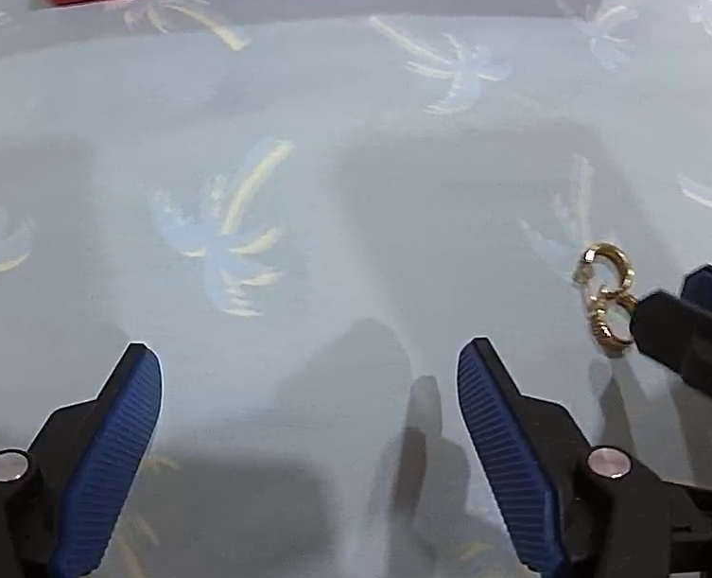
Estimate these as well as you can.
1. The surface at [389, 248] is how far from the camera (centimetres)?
I'd estimate 16.1 centimeters.
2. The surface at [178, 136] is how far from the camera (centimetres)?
I'd estimate 16.2 centimeters.
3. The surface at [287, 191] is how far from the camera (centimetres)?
I'd estimate 16.2 centimeters.
